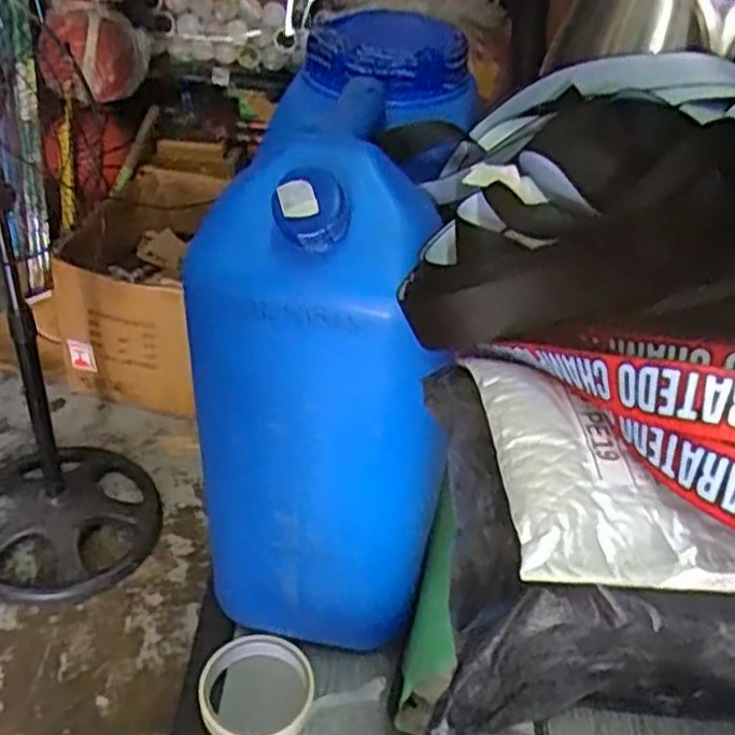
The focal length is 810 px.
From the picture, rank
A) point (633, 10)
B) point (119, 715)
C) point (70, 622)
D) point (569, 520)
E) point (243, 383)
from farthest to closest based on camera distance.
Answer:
point (70, 622) > point (119, 715) > point (633, 10) > point (243, 383) > point (569, 520)

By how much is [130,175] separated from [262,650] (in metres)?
1.728

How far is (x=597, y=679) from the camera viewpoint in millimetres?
338

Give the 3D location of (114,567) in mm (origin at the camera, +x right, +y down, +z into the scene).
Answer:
(-519, 411, 1650)

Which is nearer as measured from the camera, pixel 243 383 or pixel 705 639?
pixel 705 639

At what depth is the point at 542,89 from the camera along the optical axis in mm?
552

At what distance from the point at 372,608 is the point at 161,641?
3.453 feet

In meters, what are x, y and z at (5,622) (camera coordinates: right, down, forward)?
(-0.714, 0.504, 1.583)

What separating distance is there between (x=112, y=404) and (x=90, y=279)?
329 mm

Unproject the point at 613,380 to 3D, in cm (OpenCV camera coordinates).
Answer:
(9.2, 0.5, 30.5)

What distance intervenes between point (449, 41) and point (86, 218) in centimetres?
168.2

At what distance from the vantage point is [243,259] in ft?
1.484

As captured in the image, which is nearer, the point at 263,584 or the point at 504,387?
the point at 504,387

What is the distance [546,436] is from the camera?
0.322 metres

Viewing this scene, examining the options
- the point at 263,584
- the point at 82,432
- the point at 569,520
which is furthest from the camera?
the point at 82,432

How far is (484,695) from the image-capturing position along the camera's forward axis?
0.304m

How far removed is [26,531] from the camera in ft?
5.501

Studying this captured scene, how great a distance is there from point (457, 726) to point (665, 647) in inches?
3.34

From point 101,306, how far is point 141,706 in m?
0.922

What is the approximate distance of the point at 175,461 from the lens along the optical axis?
1.917 meters

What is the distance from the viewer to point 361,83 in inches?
21.30

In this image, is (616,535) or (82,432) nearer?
(616,535)

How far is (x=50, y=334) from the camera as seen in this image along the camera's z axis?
2233 millimetres
